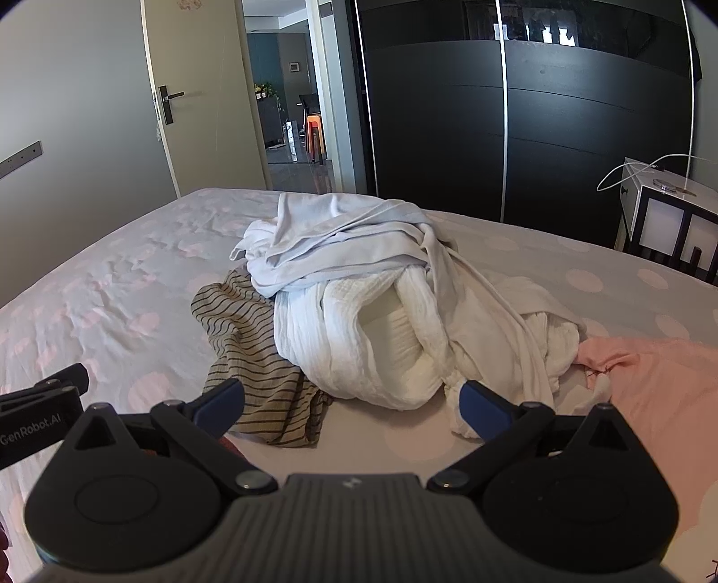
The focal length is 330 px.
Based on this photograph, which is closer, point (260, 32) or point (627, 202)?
point (627, 202)

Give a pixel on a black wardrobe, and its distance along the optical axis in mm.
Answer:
(516,126), 1222 mm

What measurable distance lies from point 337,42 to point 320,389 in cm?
183.3

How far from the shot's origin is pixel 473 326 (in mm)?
306

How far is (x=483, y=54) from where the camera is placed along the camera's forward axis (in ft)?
3.64

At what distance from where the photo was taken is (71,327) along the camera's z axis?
53.3 cm

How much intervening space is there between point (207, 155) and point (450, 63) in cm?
154.3

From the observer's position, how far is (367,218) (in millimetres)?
361

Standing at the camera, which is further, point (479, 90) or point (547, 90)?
point (479, 90)

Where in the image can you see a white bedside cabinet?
[664, 215]

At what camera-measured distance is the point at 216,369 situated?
0.36 metres

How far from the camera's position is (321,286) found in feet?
1.09

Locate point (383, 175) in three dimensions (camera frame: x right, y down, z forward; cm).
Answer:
(17.2, -72.9, 184.0)

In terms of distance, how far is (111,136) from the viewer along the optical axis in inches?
54.46

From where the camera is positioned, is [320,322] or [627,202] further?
[627,202]

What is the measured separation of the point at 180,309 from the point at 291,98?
420.2 cm

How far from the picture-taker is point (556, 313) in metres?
0.33

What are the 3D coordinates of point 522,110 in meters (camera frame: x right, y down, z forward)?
(0.737, -0.836, 1.162)

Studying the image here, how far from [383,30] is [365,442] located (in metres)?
1.83
